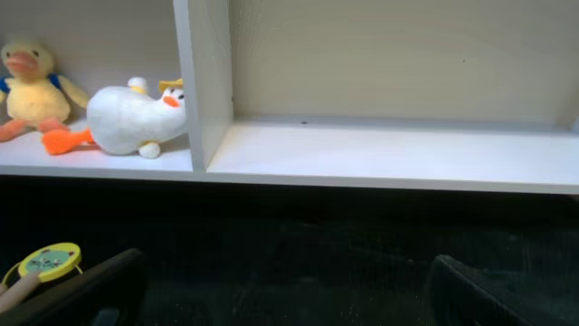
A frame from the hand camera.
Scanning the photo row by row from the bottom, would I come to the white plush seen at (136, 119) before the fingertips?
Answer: No
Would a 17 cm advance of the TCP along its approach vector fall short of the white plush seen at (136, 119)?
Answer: Yes
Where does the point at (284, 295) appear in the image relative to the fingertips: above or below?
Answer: Below
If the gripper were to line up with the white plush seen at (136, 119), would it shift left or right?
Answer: Left
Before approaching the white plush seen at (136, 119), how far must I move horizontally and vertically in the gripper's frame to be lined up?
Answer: 16.9 cm left, 3.4 cm down
